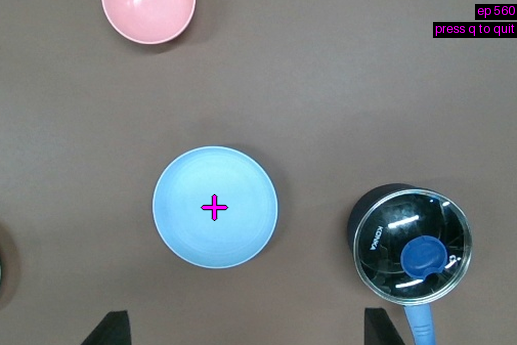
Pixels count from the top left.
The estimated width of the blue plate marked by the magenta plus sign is 7.8 inches.
